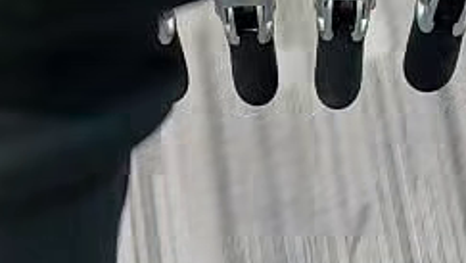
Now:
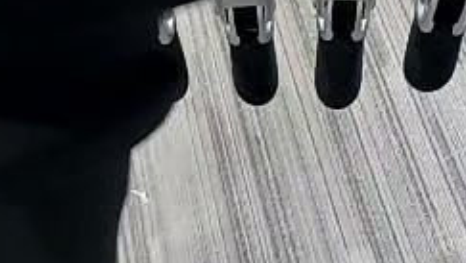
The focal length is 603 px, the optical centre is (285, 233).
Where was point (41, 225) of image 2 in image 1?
on the gripper
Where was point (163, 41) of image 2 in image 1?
on the gripper
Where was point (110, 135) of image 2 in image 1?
on the gripper
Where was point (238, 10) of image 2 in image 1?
on the gripper
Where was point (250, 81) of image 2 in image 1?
on the gripper
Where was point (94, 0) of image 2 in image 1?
on the gripper
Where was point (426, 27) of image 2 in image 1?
on the gripper
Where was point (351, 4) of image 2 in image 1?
on the gripper
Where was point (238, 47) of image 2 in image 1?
on the gripper
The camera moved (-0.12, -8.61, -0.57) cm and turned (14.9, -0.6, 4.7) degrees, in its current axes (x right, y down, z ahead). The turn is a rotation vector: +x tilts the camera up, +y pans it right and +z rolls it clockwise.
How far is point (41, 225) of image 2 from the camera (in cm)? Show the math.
Match in image 1: it moves with the camera, so can't triangulate
Depth ≈ 6.2 cm
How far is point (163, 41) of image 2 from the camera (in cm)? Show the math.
Match in image 1: it moves with the camera, so can't triangulate
Depth ≈ 6.9 cm
